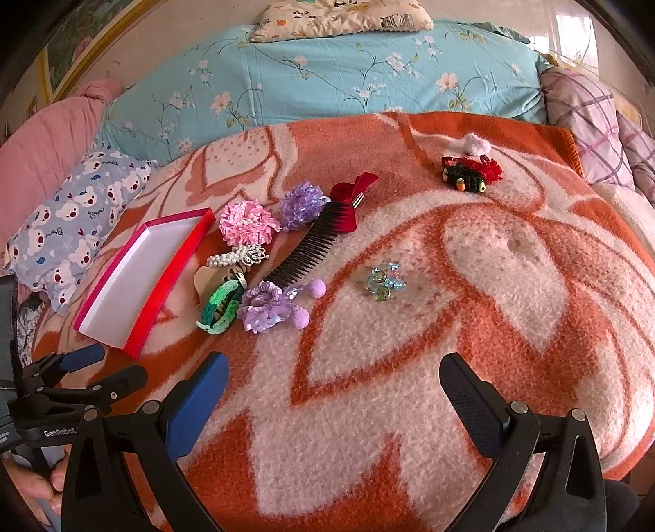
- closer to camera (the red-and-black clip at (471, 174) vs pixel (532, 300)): Pixel (532, 300).
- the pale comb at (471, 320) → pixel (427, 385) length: Not visible.
